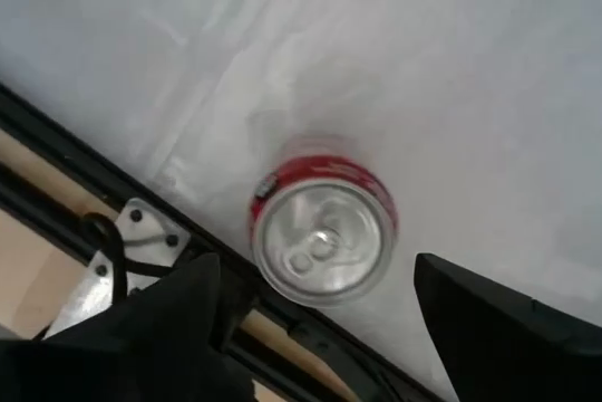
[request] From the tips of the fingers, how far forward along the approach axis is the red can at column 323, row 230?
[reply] 8.6 centimeters more.
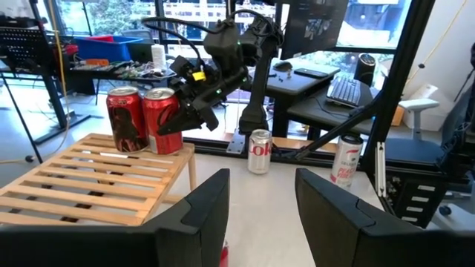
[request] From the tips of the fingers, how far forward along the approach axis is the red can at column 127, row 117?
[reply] 32.6 centimeters more.
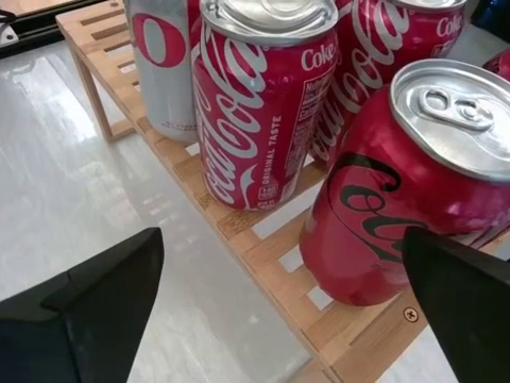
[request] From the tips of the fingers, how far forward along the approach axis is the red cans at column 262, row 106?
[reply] 4.9 centimeters more.
